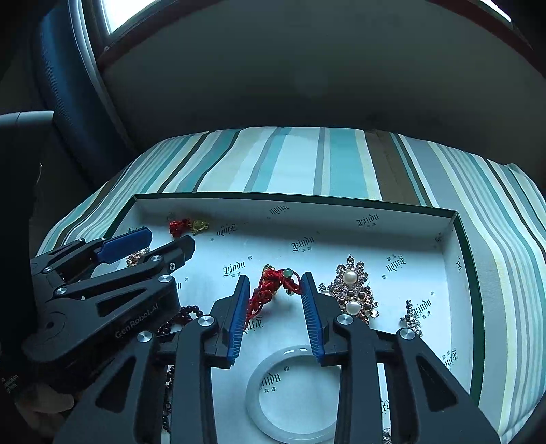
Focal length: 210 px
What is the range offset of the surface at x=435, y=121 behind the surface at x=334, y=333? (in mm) 338 mm
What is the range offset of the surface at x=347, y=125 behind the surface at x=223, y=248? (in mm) 340 mm
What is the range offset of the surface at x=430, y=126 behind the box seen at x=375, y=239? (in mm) 268 mm
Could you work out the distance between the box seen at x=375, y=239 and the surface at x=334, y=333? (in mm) 110 mm
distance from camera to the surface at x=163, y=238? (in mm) 199 mm
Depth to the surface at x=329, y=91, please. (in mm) 449 mm
